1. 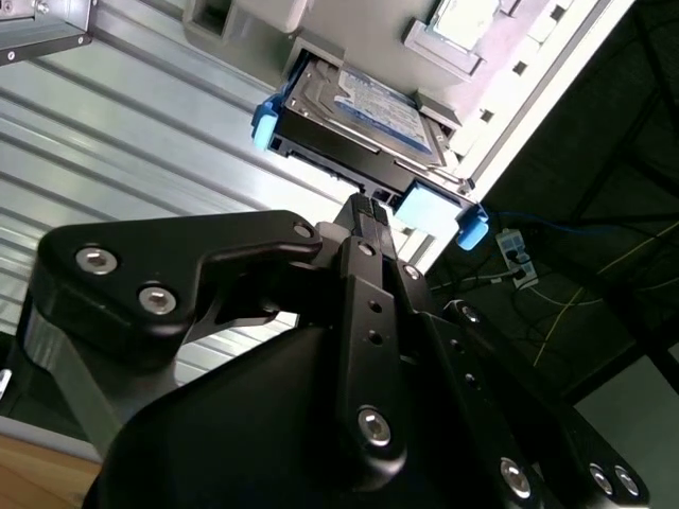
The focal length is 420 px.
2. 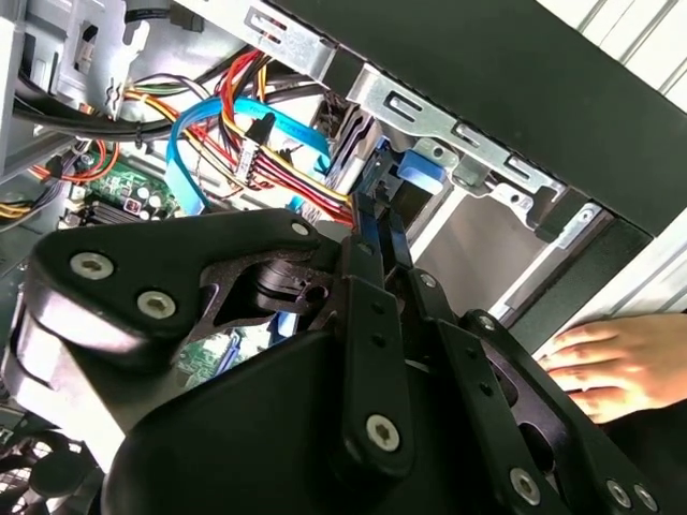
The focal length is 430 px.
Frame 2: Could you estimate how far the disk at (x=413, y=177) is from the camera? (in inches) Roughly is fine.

About 6 in

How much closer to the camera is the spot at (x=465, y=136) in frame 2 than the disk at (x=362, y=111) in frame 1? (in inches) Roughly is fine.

3 in

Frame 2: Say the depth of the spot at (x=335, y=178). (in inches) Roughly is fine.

About 8 in

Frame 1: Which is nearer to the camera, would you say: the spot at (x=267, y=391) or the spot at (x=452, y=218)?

The spot at (x=267, y=391)

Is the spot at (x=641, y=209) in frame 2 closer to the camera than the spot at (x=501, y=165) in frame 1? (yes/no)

Yes

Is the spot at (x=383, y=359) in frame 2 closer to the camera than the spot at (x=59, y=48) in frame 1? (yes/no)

Yes

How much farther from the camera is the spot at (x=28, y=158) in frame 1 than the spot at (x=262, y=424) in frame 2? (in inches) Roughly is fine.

12 in

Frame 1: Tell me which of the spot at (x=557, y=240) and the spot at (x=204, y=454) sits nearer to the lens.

The spot at (x=204, y=454)

